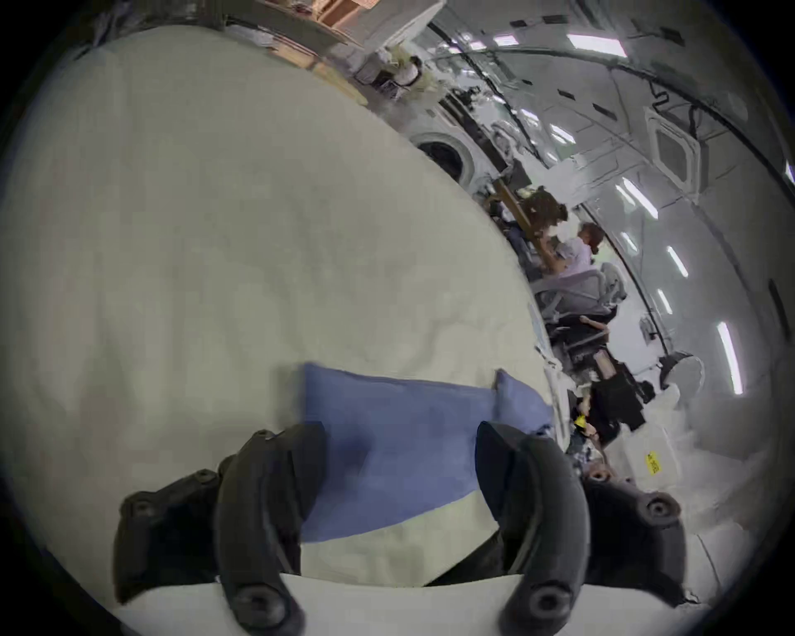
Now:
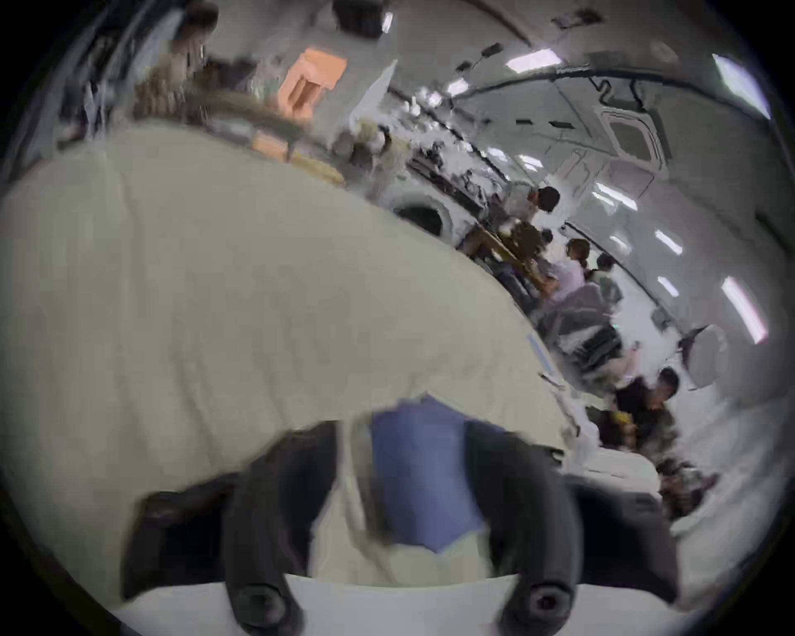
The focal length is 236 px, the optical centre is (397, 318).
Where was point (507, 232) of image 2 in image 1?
[526, 197]
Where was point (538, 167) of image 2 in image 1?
[569, 142]
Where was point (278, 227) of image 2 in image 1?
[299, 136]
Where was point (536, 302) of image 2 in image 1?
[538, 273]
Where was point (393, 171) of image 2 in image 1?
[421, 105]
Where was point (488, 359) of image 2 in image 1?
[493, 319]
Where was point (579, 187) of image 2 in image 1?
[605, 176]
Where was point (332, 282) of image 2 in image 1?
[354, 205]
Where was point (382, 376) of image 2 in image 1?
[400, 320]
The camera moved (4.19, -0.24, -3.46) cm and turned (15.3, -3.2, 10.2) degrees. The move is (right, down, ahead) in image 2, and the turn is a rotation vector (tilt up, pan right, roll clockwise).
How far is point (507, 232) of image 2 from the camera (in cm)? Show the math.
Match in image 1: (526, 197)
Lens distortion: too large to triangulate
Depth by eye ≈ 151.2 cm
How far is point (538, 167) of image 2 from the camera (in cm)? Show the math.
Match in image 1: (569, 142)
Lens distortion: too large to triangulate
Depth by eye ≈ 552.7 cm
